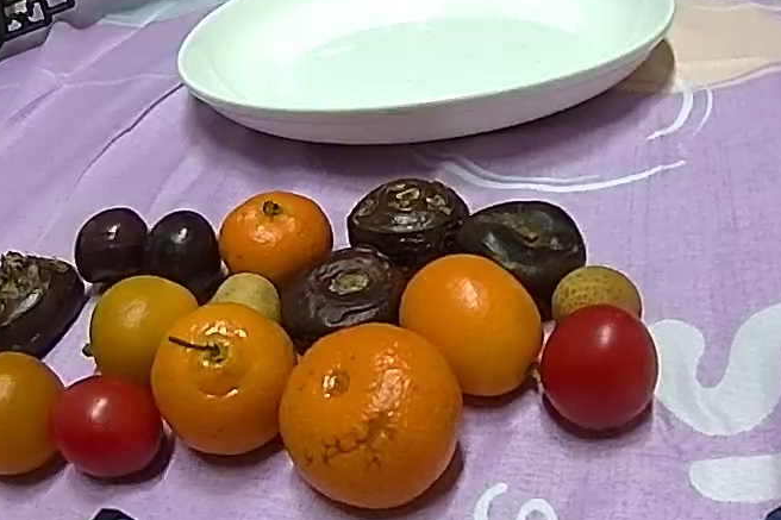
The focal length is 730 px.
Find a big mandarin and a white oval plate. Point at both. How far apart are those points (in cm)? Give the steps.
Big mandarin: pixel (368, 411), depth: about 16.1 cm
White oval plate: pixel (454, 35), depth: about 39.0 cm
Difference in the image plane: about 17.5 cm
Depth difference = 39.0 - 16.1 = 22.9 cm
Distance = sqrt(difference in the image plane^2 + depth difference^2) = sqrt(17.5^2 + 22.9^2) = 28.8 cm
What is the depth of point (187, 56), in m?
0.343
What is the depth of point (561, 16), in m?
0.391
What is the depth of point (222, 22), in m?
0.386
